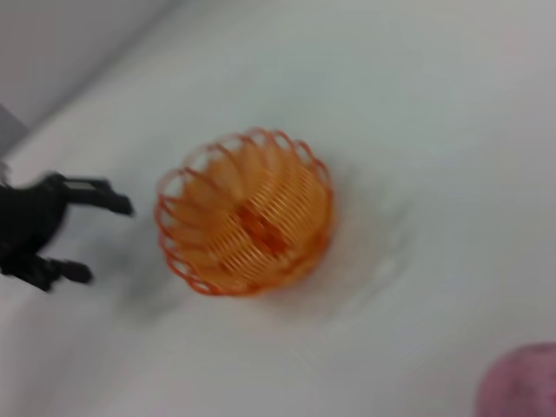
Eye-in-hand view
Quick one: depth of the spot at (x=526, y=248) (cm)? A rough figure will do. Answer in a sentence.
The z-distance from the camera to the spot at (x=526, y=248) is 29 cm.

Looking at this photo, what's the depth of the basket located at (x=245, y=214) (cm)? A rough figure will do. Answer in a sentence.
The basket located at (x=245, y=214) has a depth from the camera of 42 cm.

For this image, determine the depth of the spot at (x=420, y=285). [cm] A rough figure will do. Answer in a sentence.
The depth of the spot at (x=420, y=285) is 31 cm.

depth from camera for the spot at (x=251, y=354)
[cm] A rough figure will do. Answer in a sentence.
In camera coordinates, the spot at (x=251, y=354) has a depth of 34 cm.

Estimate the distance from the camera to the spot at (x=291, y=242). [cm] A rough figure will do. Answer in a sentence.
In camera coordinates, the spot at (x=291, y=242) has a depth of 38 cm.

